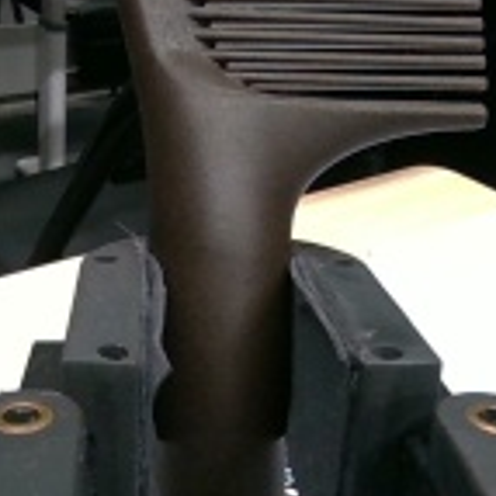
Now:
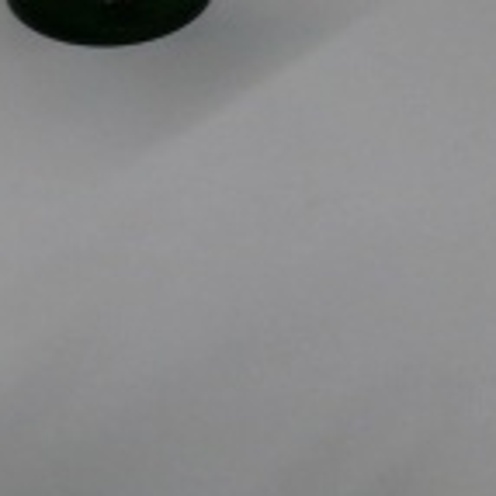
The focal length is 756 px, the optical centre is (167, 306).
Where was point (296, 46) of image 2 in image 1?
out of view
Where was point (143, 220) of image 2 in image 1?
out of view
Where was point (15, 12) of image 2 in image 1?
out of view
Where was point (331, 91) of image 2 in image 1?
out of view
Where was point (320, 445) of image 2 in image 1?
out of view
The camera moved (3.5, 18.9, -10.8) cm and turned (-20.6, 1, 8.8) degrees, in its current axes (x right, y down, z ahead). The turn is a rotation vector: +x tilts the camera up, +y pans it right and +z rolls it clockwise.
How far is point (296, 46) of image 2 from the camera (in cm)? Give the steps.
Match in image 1: out of view, so can't triangulate
Estimated depth ≈ 27.6 cm
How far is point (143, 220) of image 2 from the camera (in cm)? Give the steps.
Match in image 1: out of view, so can't triangulate
Estimated depth ≈ 22.8 cm
